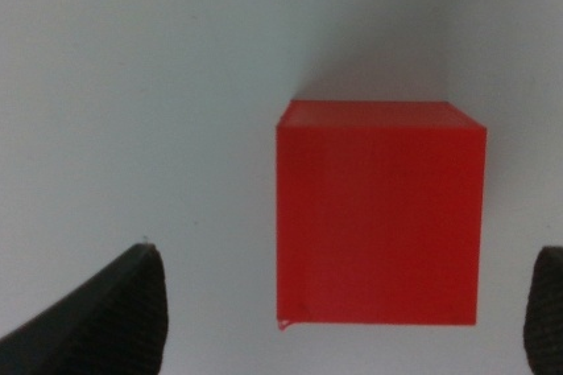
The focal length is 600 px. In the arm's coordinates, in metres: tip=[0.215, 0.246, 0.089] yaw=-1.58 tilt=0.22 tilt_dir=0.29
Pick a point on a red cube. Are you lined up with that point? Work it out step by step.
Red cube: at (377, 214)
Where the gripper would land: (346, 246)
Error right in the image ≈ 0.008 m
Error up in the image ≈ 0.008 m
Image right, in the arm's axes = (cos(yaw), sin(yaw)) = (cos(-1.58), sin(-1.58)) = (-0.009, -1.000)
Image up, in the arm's axes = (-sin(yaw), cos(yaw)) = (1.000, -0.009)
Move = error right · image right + error up · image up = 0.008 · (-0.009, -1.000) + 0.008 · (1.000, -0.009) = (0.008, -0.008) m
New position = tip + move = (0.215, 0.246) + (0.008, -0.008) = (0.223, 0.238) m
Length of the move = √(0.008² + (-0.008)²) = 0.011 m
Lined up (within 0.02 m)? 0.011 < 0.02, so yes
